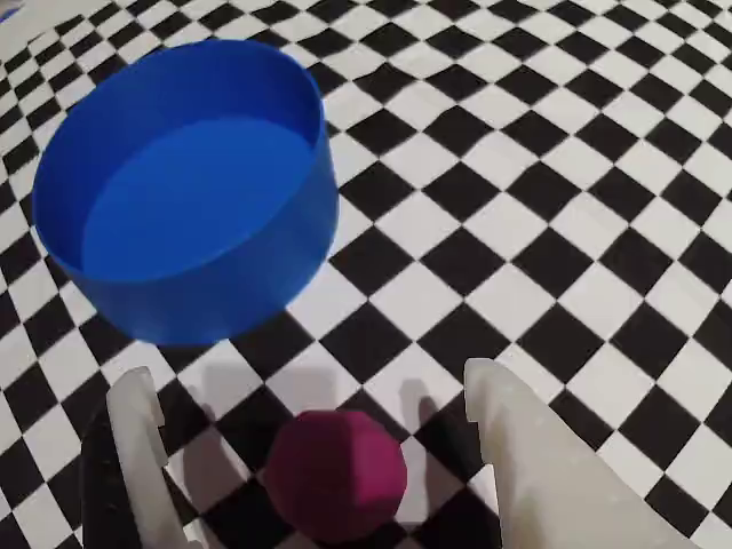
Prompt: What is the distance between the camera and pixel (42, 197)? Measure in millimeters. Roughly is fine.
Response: 167 mm

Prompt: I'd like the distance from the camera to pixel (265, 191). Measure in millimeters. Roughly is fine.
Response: 210 mm

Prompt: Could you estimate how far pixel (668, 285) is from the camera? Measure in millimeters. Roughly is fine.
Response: 187 mm

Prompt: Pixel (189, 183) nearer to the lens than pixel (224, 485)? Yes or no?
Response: no

